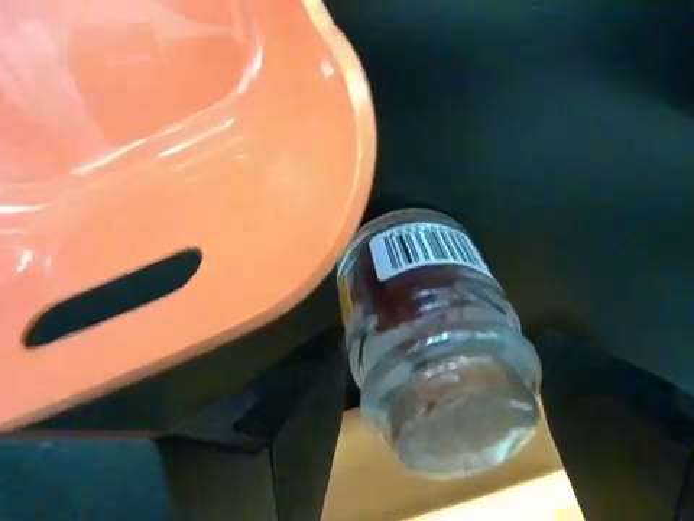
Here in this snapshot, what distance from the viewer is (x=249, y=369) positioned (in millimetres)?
159

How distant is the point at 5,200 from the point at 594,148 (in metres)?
0.148

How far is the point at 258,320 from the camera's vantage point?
0.068m

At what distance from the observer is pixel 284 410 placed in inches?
2.64

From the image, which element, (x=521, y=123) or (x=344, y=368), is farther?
(x=521, y=123)

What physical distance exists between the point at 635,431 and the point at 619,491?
1.1 centimetres

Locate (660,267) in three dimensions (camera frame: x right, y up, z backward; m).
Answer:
(0.109, -0.002, -0.153)

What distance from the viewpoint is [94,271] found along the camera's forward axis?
10.4 cm

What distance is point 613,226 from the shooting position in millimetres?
141

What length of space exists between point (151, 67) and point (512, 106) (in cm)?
8.4

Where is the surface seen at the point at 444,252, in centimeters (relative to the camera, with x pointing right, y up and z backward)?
(2.2, 0.2, -10.2)

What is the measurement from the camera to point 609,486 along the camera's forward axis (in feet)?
0.228

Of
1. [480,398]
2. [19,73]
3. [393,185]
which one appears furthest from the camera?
[393,185]

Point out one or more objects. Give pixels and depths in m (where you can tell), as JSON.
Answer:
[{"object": "small clear glass spice jar", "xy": [434, 336]}, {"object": "rounded orange plastic bin", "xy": [109, 188], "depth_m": 0.113}]

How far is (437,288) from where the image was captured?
0.093 meters

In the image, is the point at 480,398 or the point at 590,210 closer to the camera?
the point at 480,398

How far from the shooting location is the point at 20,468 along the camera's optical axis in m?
0.038
